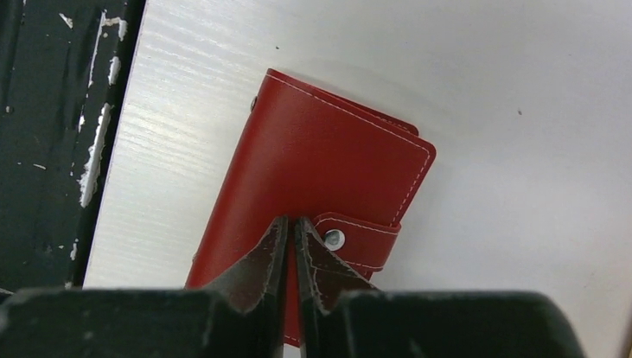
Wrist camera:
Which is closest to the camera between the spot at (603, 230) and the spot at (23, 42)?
the spot at (23, 42)

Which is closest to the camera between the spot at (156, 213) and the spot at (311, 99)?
the spot at (311, 99)

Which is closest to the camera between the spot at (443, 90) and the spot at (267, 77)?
the spot at (267, 77)

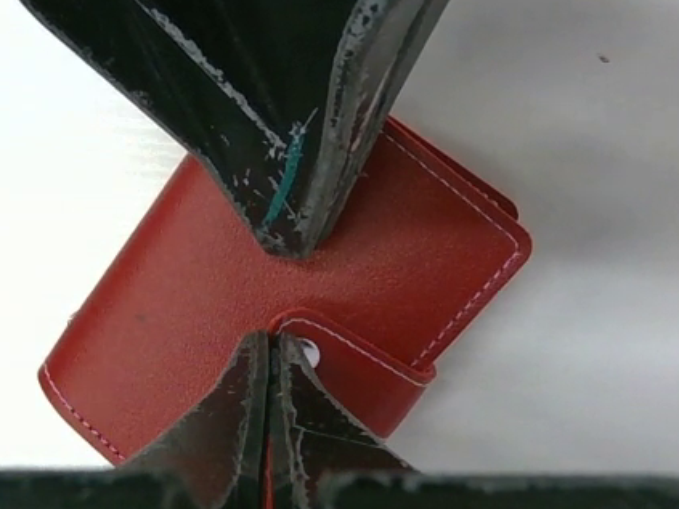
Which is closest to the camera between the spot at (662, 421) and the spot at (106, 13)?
the spot at (106, 13)

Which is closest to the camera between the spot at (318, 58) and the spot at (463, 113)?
the spot at (318, 58)

